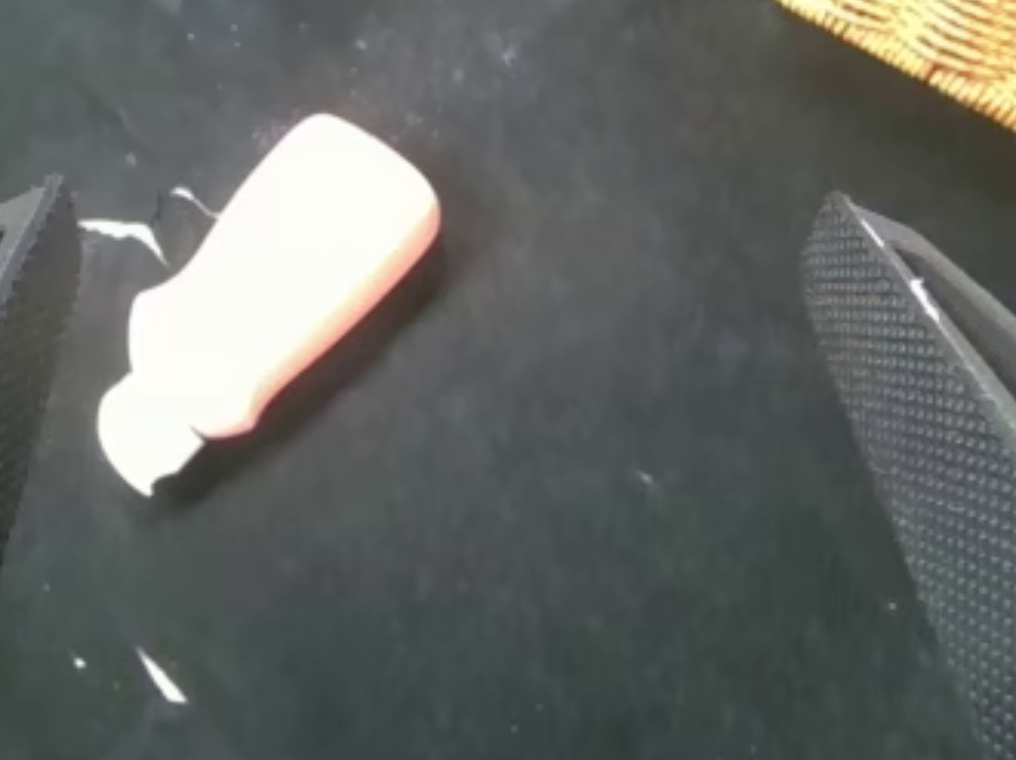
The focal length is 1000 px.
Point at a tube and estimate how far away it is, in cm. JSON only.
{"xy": [266, 293], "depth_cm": 27.7}
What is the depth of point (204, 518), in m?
0.281
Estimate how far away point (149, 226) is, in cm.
32.7
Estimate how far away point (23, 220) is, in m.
0.114
